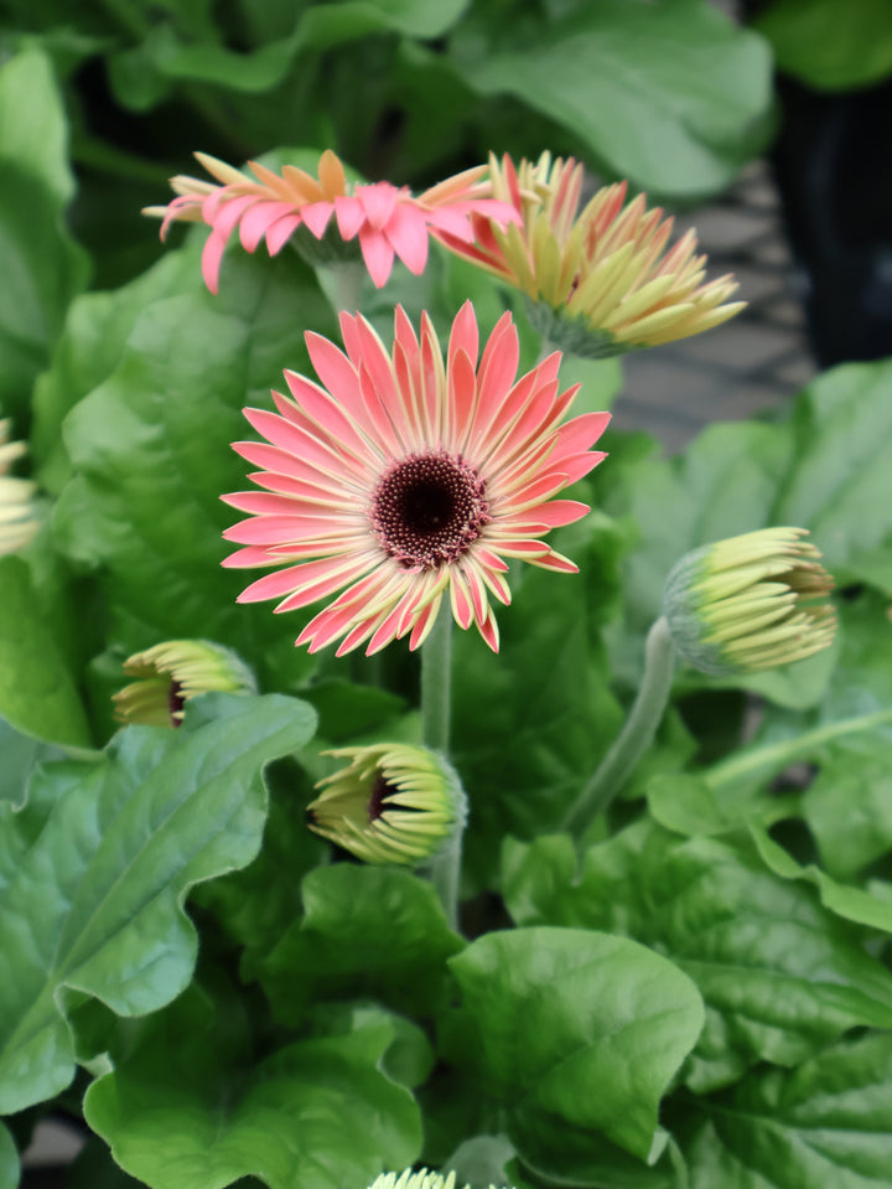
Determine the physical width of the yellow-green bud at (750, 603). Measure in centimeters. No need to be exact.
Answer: Approximately 3 cm.
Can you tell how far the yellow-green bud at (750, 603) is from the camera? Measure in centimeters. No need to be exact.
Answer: Approximately 38 cm.
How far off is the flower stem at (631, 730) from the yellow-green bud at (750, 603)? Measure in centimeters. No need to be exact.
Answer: Approximately 6 cm.
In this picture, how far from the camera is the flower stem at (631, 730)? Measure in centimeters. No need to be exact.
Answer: Approximately 43 cm.
